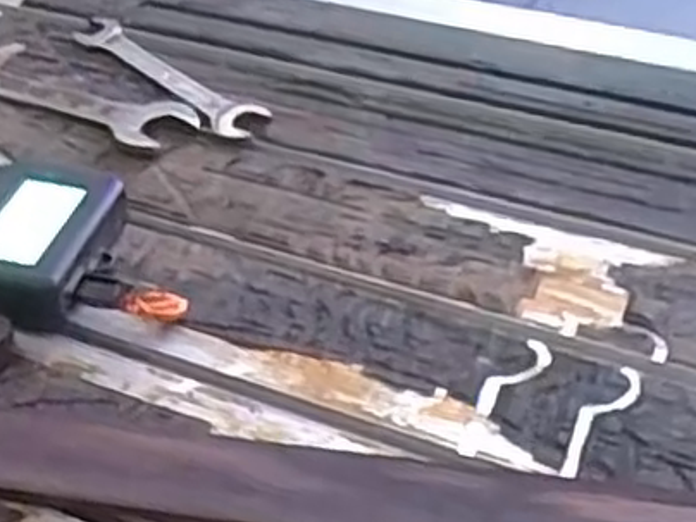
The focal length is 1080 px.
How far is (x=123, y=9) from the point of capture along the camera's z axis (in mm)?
851

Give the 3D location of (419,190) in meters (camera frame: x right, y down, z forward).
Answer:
(0.043, -0.043, 0.683)

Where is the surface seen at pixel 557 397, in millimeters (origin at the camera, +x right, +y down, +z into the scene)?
(103, 68, 551)

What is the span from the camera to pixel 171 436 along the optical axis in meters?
0.504

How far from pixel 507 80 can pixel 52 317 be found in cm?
37.7

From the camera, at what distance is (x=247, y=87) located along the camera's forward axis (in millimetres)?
774

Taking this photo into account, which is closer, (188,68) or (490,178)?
(490,178)

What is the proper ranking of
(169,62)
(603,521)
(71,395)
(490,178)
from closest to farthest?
(603,521)
(71,395)
(490,178)
(169,62)

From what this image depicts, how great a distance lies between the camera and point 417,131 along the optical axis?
73.2 centimetres

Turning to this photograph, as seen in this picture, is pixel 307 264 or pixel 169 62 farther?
pixel 169 62

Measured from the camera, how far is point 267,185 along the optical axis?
0.680 meters

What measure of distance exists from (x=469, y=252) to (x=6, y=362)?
269 millimetres

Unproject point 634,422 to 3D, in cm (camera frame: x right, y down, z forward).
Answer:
(13.7, 7.9, 53.8)

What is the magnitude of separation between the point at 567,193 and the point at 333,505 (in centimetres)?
29.4

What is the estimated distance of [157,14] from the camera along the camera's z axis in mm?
840

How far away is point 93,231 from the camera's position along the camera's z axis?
585 millimetres

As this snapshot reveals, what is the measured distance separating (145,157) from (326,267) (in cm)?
15.6

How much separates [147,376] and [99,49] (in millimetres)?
344

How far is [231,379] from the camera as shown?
551 millimetres

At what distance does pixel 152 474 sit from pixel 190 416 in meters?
0.050

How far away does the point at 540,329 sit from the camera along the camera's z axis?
58.9 centimetres

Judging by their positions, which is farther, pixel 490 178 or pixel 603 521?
pixel 490 178

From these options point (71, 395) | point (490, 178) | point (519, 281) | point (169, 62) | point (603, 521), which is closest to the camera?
point (603, 521)
